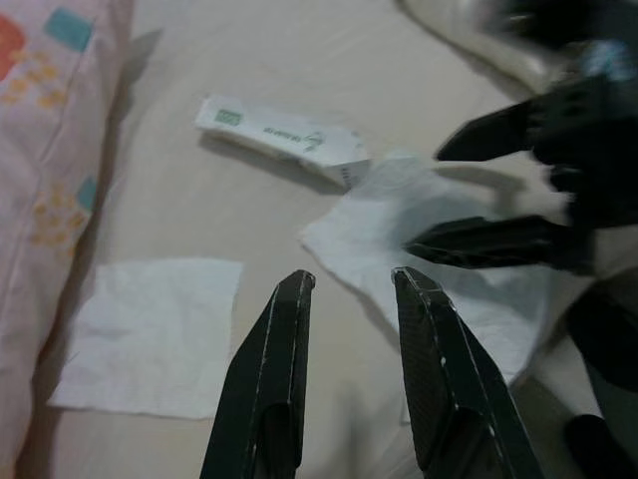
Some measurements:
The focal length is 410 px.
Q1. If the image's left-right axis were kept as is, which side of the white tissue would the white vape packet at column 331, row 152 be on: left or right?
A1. Right.

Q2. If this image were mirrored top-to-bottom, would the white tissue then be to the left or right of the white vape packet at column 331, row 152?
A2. Left.

